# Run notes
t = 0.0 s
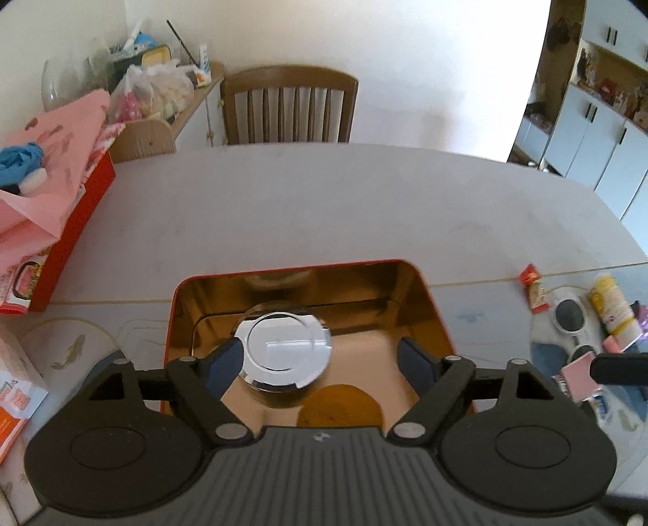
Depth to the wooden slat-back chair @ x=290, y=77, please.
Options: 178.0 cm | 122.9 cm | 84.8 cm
84.8 cm
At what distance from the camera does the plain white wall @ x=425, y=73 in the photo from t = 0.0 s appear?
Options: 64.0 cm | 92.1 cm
92.1 cm
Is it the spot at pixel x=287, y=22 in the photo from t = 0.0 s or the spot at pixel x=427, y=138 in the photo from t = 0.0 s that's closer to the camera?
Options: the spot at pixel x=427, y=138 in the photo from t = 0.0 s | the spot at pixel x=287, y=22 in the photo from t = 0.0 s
the spot at pixel x=287, y=22 in the photo from t = 0.0 s
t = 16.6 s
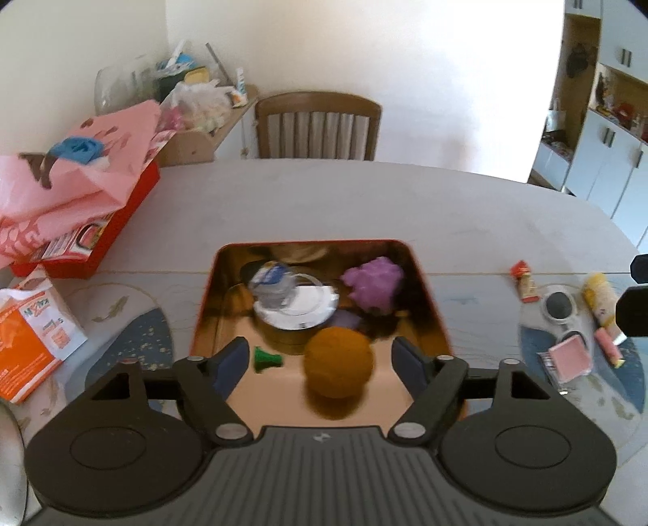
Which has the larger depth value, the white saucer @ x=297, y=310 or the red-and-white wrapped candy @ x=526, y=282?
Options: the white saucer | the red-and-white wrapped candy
the red-and-white wrapped candy
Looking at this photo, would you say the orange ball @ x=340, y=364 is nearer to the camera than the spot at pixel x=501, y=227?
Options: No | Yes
Yes
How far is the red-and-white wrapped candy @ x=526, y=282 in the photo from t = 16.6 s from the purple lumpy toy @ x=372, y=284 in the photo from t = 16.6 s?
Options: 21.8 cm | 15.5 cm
21.8 cm
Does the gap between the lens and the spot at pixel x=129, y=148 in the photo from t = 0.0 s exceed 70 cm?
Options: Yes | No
No
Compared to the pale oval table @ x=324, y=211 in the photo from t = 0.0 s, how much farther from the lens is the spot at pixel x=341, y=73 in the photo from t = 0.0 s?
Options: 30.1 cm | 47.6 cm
47.6 cm
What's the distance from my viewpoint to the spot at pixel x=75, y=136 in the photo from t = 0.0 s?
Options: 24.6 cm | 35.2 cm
24.6 cm
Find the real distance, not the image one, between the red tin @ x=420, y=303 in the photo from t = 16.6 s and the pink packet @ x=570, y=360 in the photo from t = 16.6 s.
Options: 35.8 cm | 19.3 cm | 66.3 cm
19.3 cm
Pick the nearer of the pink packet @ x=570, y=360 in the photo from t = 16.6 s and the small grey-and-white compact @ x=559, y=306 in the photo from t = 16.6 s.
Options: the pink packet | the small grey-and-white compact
the pink packet
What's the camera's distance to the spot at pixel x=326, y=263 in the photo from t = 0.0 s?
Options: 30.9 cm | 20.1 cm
30.9 cm
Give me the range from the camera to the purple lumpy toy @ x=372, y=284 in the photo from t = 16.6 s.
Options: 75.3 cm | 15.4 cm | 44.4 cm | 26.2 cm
26.2 cm
